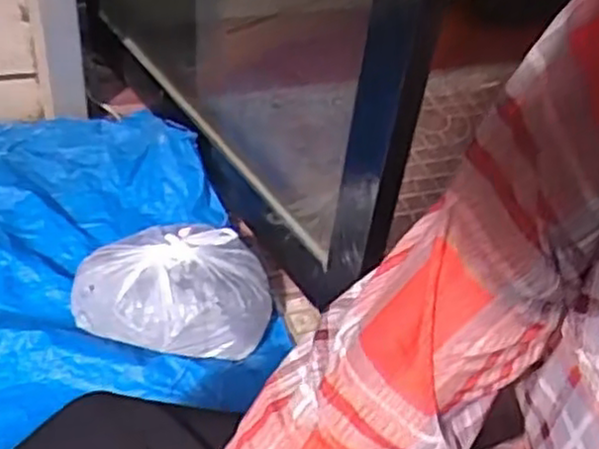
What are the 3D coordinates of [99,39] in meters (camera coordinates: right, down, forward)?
(-0.421, -0.390, 1.558)

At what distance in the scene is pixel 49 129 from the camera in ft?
4.350

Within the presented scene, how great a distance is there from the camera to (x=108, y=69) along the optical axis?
5.096ft

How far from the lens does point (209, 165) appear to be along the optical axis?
127.3cm

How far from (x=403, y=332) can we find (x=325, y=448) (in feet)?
0.266

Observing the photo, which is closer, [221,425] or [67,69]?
[221,425]

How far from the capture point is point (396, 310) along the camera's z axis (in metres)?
0.320

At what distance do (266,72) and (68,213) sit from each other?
67.1 cm

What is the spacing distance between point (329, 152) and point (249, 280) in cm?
49.6

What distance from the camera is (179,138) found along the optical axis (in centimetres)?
127.5

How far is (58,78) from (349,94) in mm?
639

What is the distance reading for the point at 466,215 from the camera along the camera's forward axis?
0.289 meters

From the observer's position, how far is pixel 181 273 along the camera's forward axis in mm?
1015

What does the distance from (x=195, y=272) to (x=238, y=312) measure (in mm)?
81

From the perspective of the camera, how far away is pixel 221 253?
1.087m

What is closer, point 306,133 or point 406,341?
point 406,341

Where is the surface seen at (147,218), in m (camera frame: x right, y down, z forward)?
(-0.265, -0.011, 1.279)

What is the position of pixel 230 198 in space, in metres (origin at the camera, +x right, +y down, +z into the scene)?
(-0.116, -0.044, 1.242)

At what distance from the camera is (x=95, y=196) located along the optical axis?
4.214ft

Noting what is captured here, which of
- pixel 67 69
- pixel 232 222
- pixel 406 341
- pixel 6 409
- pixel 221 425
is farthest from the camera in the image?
pixel 67 69

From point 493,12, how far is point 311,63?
1.929ft

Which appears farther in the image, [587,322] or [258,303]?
[258,303]

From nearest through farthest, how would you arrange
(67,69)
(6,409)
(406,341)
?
(406,341) < (6,409) < (67,69)
